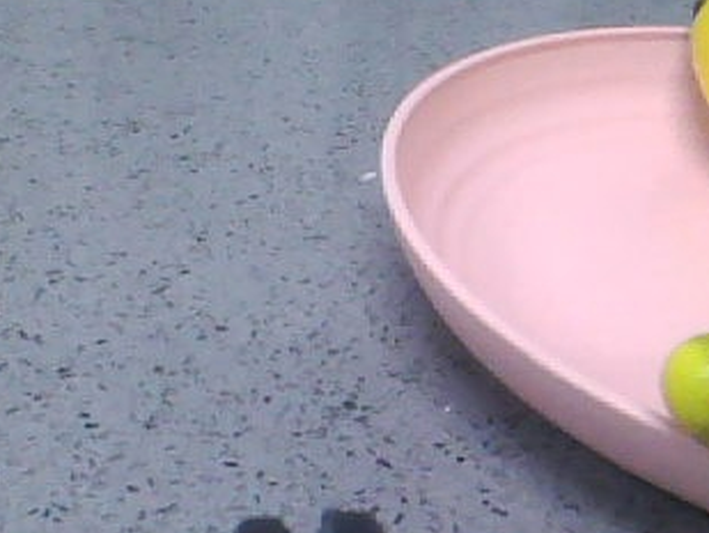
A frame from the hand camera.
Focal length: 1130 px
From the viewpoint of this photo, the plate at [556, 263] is 10.2 in away.
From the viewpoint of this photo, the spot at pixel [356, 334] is 9.1 in away.
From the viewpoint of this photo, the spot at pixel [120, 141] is 11.7 in away.
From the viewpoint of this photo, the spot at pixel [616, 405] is 6.8 in away.
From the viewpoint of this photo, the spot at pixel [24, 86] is 12.6 in away.
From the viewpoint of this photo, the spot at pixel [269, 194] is 11.0 in away.
